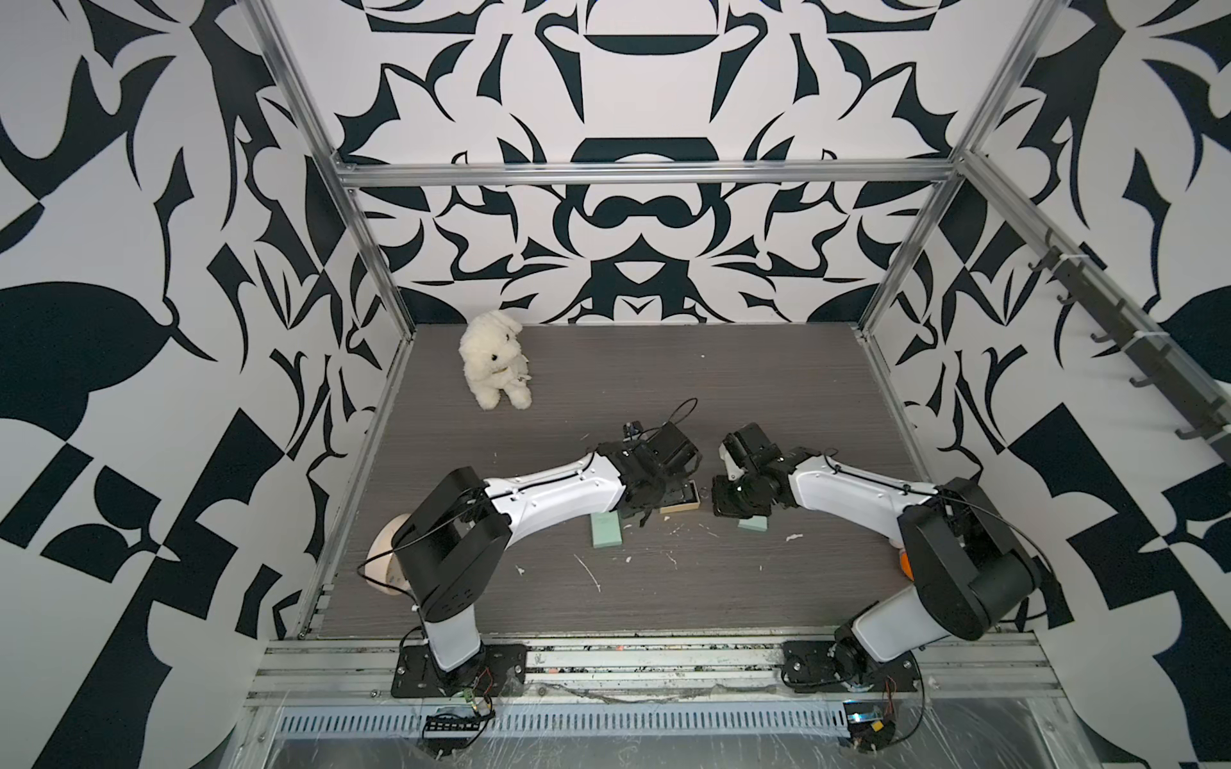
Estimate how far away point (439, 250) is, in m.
1.095
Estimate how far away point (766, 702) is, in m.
0.731
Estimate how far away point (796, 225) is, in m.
1.057
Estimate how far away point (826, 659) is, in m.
0.759
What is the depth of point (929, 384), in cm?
102.9
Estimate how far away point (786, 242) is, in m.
1.093
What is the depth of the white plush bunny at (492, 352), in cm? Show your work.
Physical span ≈ 17.9 cm
Opposite edges: (485, 311), (500, 394)
Span in pixels = √((500 − 485)² + (394 − 311)²) = 84 px
Focal length ≈ 490 px
Depth = focal length × physical span / span in pixels = 490 × 17.9 / 84 = 104.4 cm
